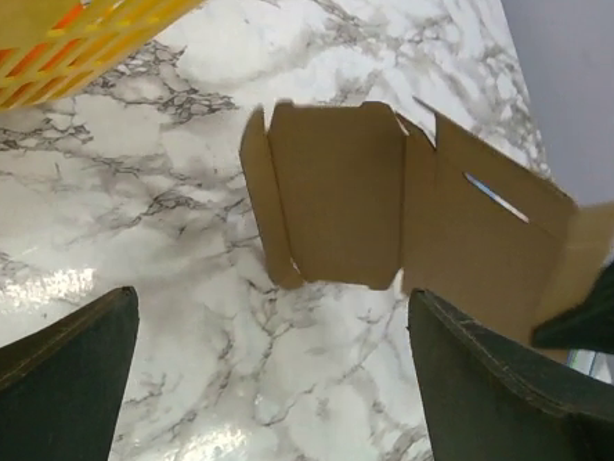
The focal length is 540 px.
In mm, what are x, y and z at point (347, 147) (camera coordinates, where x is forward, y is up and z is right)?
(306, 47, 23)

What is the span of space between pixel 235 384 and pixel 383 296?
0.563 ft

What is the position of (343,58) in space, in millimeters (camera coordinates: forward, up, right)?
(517, 163, 35)

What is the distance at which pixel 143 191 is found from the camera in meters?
0.34

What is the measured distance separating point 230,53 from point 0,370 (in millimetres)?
372

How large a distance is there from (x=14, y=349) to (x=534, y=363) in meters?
0.09

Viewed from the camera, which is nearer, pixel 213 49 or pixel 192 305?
pixel 192 305

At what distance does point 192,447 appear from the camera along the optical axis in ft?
1.07

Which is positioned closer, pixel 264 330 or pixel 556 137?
pixel 264 330

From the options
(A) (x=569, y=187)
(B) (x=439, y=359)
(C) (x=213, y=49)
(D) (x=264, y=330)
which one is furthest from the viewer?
(A) (x=569, y=187)

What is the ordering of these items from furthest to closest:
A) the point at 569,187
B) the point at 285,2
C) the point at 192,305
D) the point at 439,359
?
the point at 569,187 > the point at 285,2 > the point at 192,305 > the point at 439,359

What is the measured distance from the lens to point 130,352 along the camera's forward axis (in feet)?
0.46

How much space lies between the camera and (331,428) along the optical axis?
15.84 inches

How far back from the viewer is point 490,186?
0.835 feet

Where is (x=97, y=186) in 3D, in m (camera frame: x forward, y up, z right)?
(0.322, 0.027, -0.126)

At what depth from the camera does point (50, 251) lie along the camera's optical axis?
0.970 feet

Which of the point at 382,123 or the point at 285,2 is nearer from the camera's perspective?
the point at 382,123

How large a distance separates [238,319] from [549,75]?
2.206ft

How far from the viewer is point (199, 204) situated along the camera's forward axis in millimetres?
369

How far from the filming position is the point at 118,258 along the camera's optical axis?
1.053 feet

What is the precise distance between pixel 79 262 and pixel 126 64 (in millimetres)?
138

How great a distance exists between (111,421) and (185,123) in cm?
28.1

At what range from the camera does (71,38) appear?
209 mm
